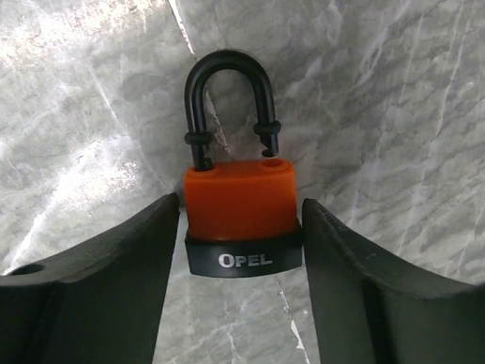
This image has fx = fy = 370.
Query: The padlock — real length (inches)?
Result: In the real world, the longest dimension of the padlock is about 3.3 inches.
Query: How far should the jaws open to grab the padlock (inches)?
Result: For the padlock, the width is 1.4 inches.
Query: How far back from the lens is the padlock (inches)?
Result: Relative to the camera, the padlock sits at a depth of 5.4 inches.
